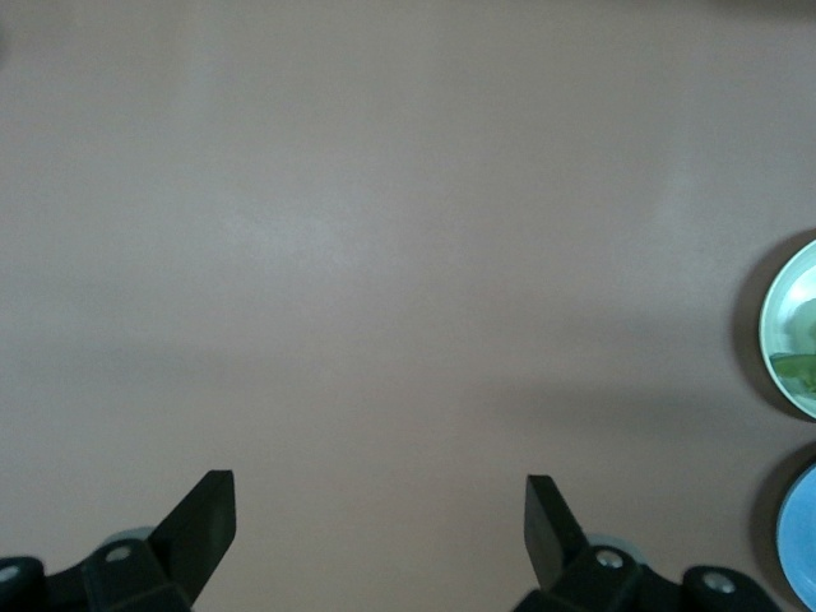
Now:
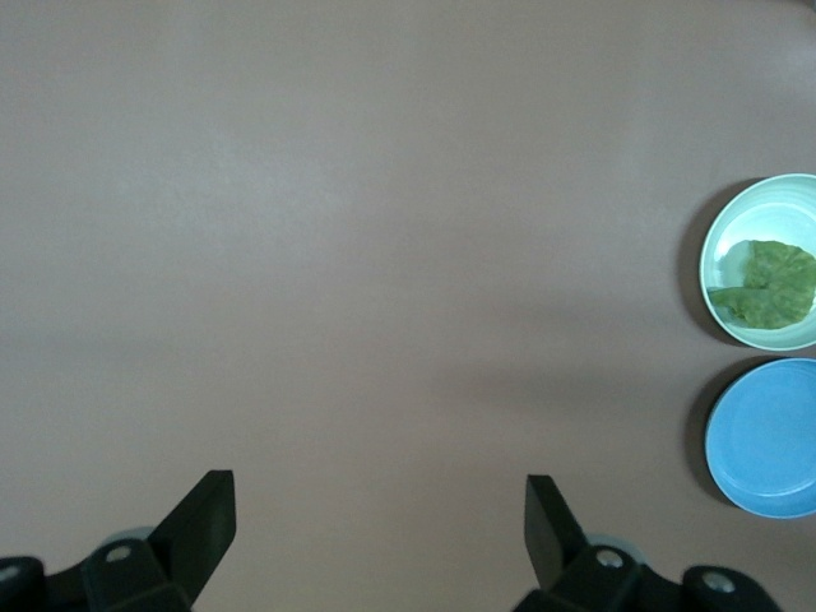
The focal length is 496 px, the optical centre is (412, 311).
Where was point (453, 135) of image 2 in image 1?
[470, 189]
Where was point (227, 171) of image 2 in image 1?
[236, 232]
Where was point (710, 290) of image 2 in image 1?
[774, 356]
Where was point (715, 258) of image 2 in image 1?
[779, 319]
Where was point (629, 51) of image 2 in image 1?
[666, 91]
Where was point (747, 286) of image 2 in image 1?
out of view
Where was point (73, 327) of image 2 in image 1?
[85, 390]
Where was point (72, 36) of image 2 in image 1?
[92, 106]
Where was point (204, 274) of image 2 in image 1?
[212, 338]
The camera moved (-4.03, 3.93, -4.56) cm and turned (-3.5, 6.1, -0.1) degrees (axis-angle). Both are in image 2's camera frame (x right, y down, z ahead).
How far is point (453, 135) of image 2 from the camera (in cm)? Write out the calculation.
Same point in image 1: (470, 189)
Lens distortion: small
With the camera's turn undone = (470, 189) rotated by (3.5, -6.1, 0.1) degrees = (418, 157)
Parallax in x = 418 − 453 = -35 px
Pixels from centre = 418 − 412 = 6 px
Depth = (focal length × move right − pixels from centre × move ahead) ÷ parallax = (496 × (-4.03) − 6 × (-4.56)) ÷ (-35) = (-1998.88 − (-27.36)) ÷ (-35) = -1971.52 ÷ (-35) = 56.3 cm
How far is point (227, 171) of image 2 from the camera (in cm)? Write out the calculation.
Same point in image 1: (236, 232)
Lens distortion: small
With the camera's turn undone = (236, 232) rotated by (3.5, -6.1, 0.1) degrees = (172, 196)
Parallax in x = 172 − 227 = -55 px
Pixels from centre = 172 − 412 = -240 px
Depth = (focal length × move right − pixels from centre × move ahead) ÷ parallax = (496 × (-4.03) − (-240) × (-4.56)) ÷ (-55) = (-1998.88 − 1094.4) ÷ (-55) = -3093.28 ÷ (-55) = 56.2 cm
